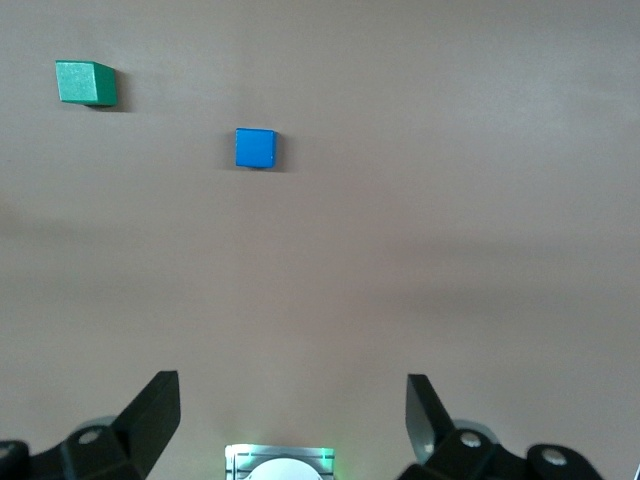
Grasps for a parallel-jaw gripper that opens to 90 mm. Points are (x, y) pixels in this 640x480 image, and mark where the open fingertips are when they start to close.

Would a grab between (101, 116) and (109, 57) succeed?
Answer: Yes

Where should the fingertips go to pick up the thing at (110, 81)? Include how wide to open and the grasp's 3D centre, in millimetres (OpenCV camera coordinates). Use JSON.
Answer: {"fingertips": [[86, 111], [89, 58]], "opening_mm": 68, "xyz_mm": [-314, -210, 513]}

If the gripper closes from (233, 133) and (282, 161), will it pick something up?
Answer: Yes

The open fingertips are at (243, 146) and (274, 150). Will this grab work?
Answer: No

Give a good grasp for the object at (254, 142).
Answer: [[232, 147], [284, 149]]

